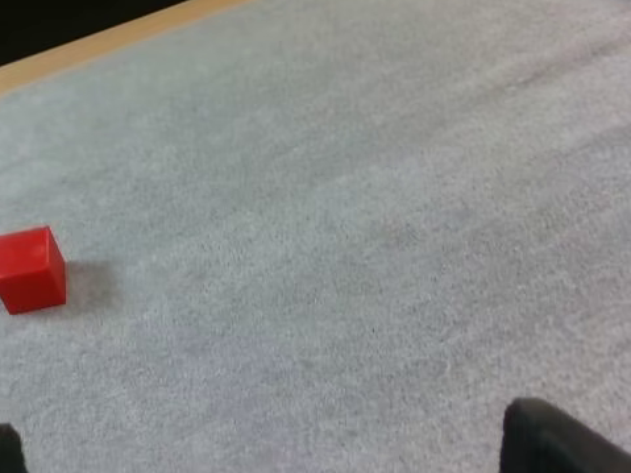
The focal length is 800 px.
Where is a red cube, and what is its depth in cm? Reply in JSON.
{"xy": [29, 278], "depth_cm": 50.7}
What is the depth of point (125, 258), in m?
0.550
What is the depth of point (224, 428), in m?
0.459
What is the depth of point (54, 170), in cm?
61.5
